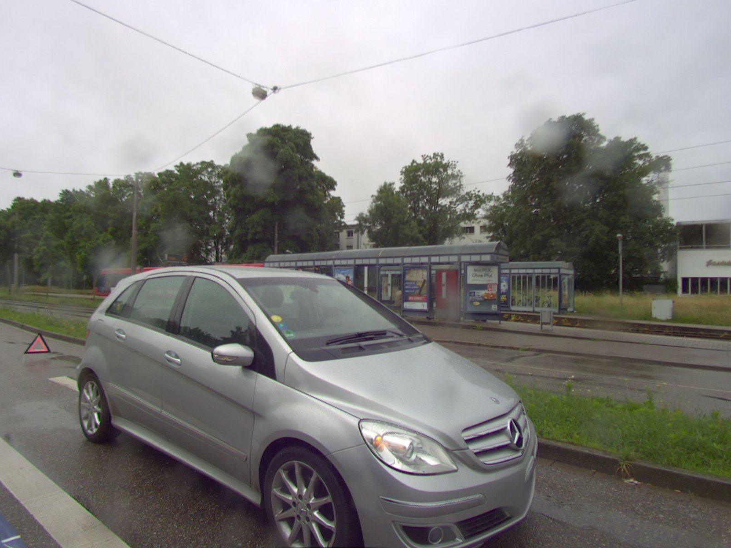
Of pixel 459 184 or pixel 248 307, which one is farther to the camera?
pixel 459 184

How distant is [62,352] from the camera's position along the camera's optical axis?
9.03 meters

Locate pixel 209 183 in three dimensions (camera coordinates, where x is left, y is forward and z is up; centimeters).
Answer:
(1985, 5662, 1112)

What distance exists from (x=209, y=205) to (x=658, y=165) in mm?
52656

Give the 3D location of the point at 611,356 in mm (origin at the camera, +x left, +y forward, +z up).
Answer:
(-6057, 11744, -1993)

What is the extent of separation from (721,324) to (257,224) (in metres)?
37.1

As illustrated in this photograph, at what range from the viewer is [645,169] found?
5495 centimetres

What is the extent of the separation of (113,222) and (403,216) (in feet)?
148

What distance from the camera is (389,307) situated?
3.62 metres

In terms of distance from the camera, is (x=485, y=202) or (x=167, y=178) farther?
(x=485, y=202)

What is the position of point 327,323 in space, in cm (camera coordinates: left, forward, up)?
(37, 439, -46)

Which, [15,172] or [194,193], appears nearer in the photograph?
[15,172]

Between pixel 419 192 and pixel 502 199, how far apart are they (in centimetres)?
1179

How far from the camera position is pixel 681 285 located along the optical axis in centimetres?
4313

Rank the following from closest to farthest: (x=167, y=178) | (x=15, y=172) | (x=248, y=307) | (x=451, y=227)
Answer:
1. (x=248, y=307)
2. (x=15, y=172)
3. (x=167, y=178)
4. (x=451, y=227)

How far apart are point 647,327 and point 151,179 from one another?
61154 mm

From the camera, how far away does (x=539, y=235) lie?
45220 millimetres

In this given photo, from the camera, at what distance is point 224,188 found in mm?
53878

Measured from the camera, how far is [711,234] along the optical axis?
51.1 meters

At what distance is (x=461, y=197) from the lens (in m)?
72.6

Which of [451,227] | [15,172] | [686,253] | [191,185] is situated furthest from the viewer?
[451,227]

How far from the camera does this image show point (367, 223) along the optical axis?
183 ft

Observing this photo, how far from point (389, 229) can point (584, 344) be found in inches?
1640
